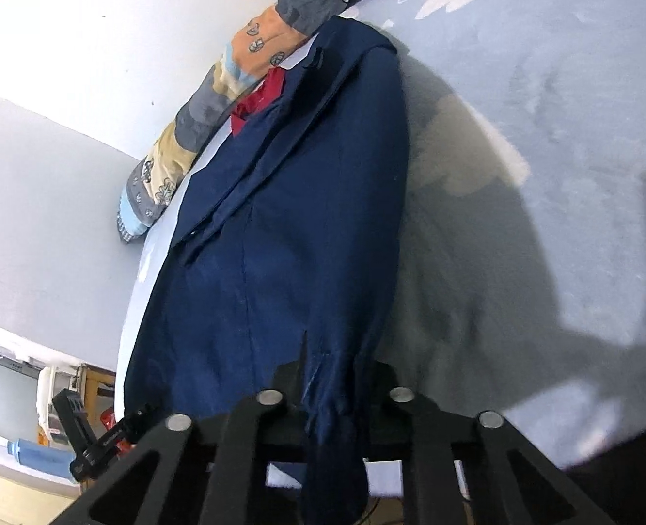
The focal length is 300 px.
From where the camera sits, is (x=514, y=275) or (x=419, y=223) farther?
(x=419, y=223)

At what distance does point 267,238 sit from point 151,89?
1289 millimetres

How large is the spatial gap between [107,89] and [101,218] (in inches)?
24.60

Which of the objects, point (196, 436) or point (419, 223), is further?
point (419, 223)

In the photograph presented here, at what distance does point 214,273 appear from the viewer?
0.37 meters

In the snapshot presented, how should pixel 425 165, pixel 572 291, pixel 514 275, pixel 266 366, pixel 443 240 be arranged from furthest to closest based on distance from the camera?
pixel 266 366, pixel 425 165, pixel 443 240, pixel 514 275, pixel 572 291

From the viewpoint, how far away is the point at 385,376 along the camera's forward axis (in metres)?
0.10

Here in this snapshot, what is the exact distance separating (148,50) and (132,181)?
595 millimetres

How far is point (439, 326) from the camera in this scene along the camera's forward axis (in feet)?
0.49

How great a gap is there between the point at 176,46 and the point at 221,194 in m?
1.03

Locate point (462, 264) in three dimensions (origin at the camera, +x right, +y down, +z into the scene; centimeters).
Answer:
(7.7, 0.1, 15.1)

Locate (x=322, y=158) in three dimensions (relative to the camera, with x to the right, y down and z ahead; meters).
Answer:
(-0.001, -0.102, 0.279)

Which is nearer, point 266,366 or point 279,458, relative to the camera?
point 279,458

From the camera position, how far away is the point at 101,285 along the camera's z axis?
96.7 centimetres

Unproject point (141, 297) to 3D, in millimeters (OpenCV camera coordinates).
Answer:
(-572, 113, 809)

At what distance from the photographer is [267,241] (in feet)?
0.96

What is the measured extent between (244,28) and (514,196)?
795 millimetres

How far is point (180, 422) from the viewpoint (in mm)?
68

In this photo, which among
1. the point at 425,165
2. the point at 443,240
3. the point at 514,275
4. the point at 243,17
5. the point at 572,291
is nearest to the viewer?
the point at 572,291

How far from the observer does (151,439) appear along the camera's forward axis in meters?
0.06

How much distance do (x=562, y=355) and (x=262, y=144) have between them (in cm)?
38.1

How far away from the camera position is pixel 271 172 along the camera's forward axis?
1.120ft

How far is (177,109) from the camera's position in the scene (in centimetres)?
114.9
